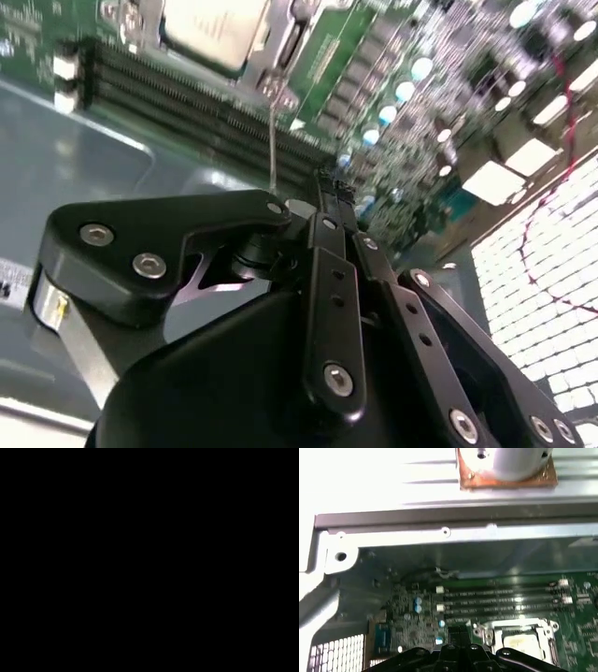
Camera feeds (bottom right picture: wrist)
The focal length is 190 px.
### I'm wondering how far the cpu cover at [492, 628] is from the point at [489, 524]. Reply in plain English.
The cpu cover at [492, 628] lies at a distance from the point at [489, 524] of about 6.3in.

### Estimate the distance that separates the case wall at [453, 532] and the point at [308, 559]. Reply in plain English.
The real-world distance between the case wall at [453, 532] and the point at [308, 559] is approximately 2.7in.

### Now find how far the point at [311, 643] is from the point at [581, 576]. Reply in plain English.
The Euclidean distance from the point at [581, 576] to the point at [311, 643] measures 11.2in.

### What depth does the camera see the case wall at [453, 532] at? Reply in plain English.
The distance between the lens and the case wall at [453, 532] is 3.5in.

